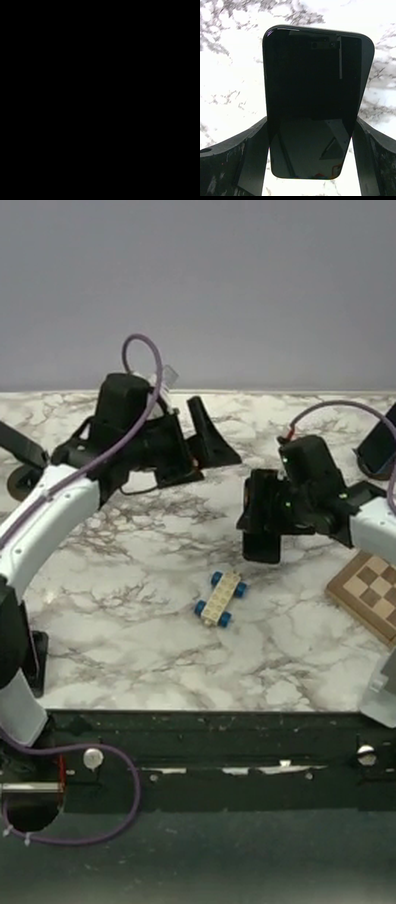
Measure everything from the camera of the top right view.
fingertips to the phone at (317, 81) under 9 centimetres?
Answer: yes
